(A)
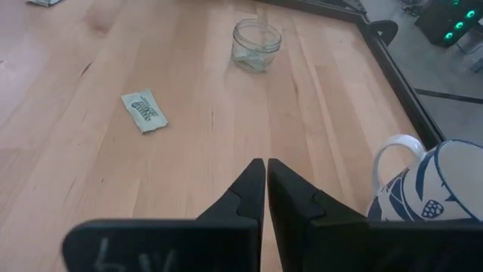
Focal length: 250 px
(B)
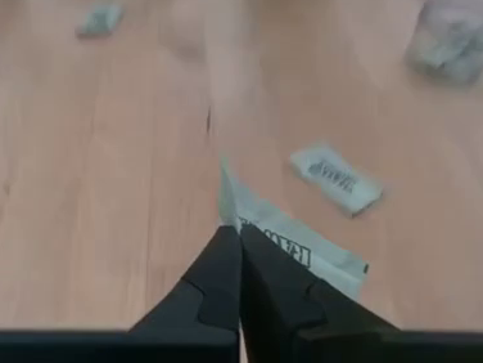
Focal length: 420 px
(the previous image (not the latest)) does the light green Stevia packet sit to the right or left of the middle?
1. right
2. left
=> 2.
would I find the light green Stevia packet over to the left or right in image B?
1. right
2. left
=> 1.
